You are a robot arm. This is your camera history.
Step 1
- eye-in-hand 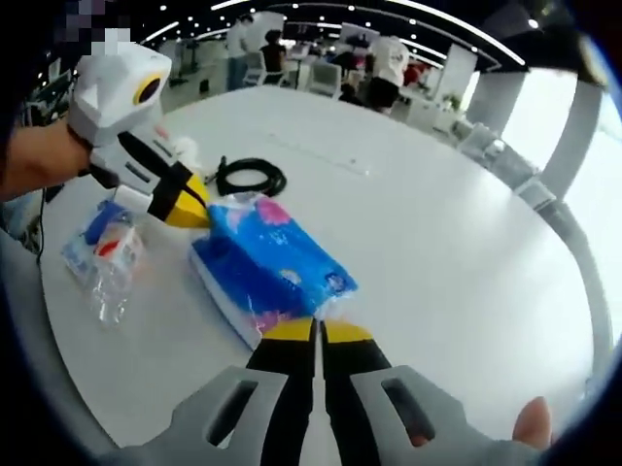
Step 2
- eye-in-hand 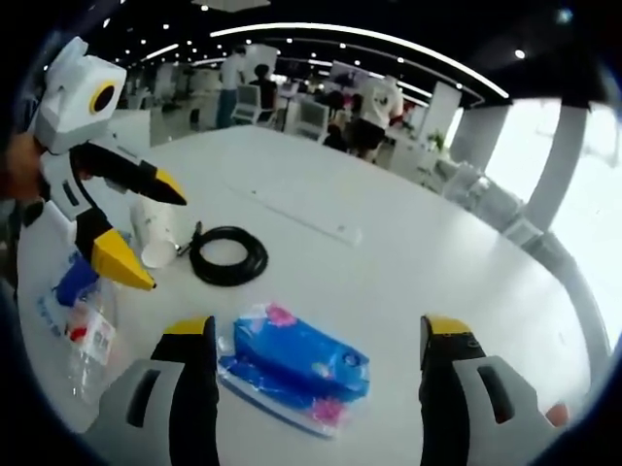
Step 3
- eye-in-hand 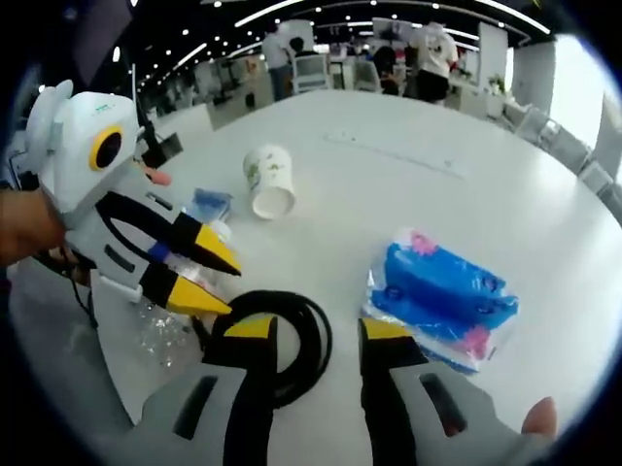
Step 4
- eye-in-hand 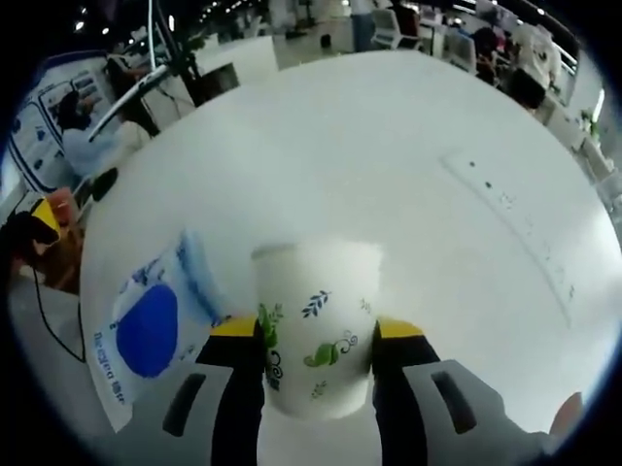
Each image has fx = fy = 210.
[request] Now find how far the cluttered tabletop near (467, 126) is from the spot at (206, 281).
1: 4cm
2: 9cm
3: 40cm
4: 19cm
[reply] 3
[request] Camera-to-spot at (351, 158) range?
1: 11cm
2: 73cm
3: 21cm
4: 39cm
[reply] 3
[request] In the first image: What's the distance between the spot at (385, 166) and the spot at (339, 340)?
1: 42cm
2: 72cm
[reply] 1
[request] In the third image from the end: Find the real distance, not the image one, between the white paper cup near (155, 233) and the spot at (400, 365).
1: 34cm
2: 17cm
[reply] 1
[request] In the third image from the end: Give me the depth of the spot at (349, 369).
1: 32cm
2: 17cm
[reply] 2
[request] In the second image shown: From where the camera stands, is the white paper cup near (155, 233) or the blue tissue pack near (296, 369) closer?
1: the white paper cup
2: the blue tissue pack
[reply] 2
